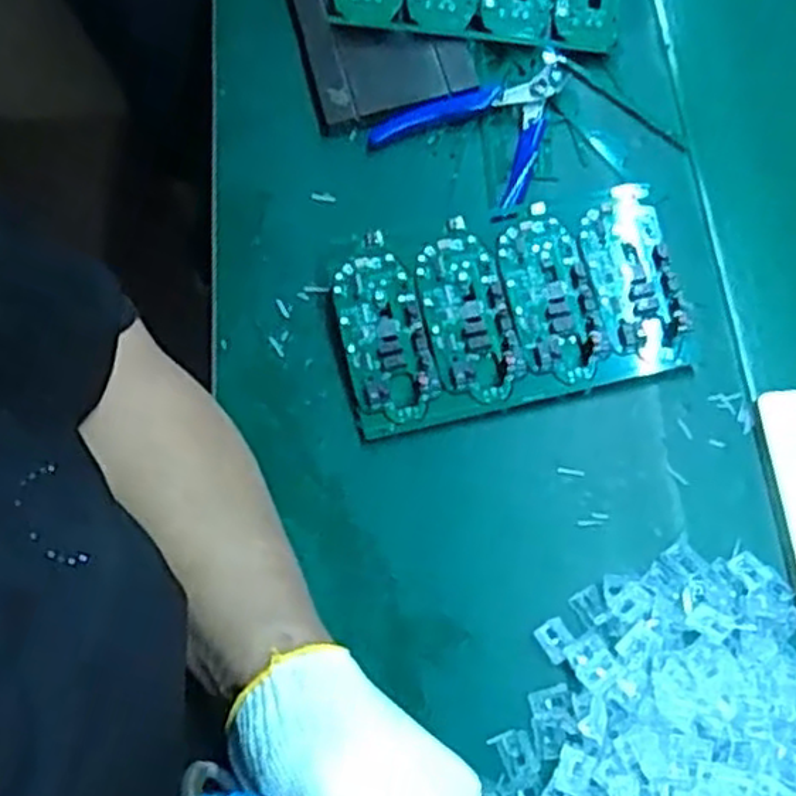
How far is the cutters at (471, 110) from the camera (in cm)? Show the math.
Endpoints: (371, 127), (523, 201)
Physical size ≈ 10.2 cm
Size in the image = √((523 - 371)² + (201 - 127)²) = 169 px
Focal length ≈ 920 px
Depth = focal length × physical size / size in the image = 920 × 10.2 / 169 = 55.5 cm
